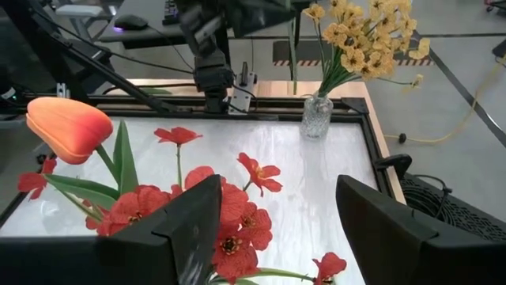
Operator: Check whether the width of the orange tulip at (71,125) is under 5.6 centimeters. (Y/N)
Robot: Y
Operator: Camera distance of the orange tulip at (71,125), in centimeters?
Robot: 14.4 centimeters
